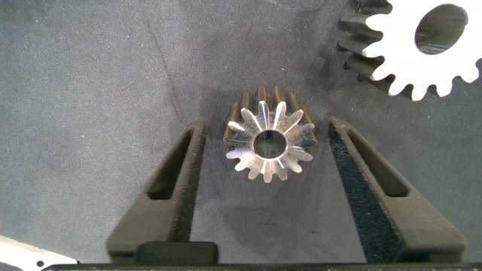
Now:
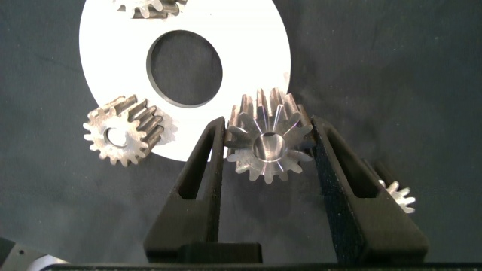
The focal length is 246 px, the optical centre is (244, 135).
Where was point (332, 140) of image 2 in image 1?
on the gripper
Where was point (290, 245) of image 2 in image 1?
hidden
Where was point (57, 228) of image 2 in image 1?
out of view
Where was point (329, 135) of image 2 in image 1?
on the gripper
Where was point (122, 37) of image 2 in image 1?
out of view
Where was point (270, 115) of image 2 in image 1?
moved
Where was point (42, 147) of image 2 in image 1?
out of view
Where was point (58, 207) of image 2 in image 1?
out of view
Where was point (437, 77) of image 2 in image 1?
out of view
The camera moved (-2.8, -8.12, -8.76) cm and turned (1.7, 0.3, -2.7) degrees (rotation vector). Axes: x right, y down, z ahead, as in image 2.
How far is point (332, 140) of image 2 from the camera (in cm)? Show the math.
Same point in image 1: it moves with the camera, so can't triangulate
Depth by eye ~ 10.4 cm
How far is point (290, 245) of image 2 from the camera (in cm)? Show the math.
Same point in image 1: hidden, so can't triangulate
Depth by eye ~ 23.0 cm
